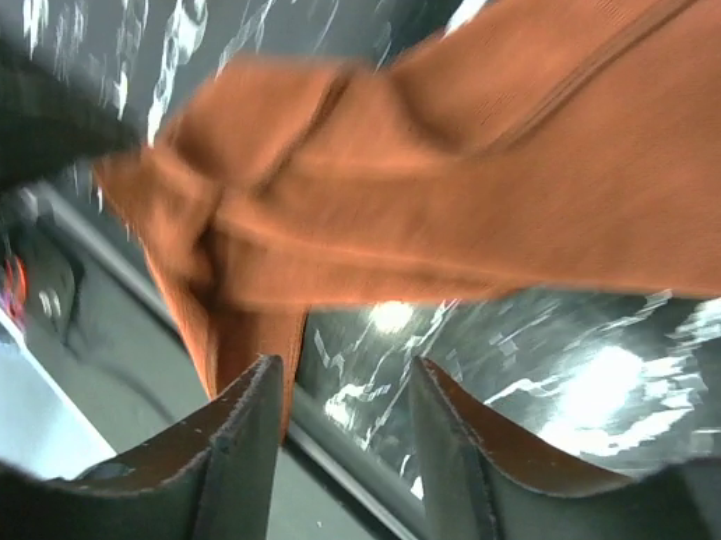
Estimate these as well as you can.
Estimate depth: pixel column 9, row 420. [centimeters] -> 48.1cm.
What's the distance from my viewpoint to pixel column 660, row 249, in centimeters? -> 18.4cm.
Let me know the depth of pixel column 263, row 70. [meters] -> 0.248m.
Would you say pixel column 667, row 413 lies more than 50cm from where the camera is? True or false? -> False.
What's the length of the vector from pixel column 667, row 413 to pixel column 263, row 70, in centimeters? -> 21.6cm.
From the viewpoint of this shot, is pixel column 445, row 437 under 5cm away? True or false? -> False.
